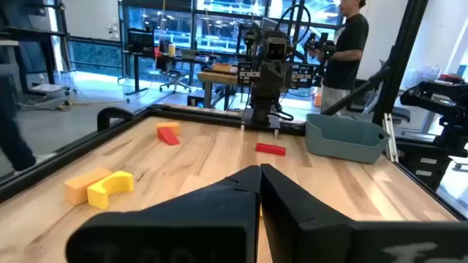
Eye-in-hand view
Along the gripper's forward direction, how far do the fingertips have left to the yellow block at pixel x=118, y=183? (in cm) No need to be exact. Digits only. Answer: 24
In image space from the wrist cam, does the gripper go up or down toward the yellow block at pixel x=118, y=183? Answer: down
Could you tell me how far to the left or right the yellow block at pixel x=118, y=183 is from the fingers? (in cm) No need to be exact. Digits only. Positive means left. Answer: 20
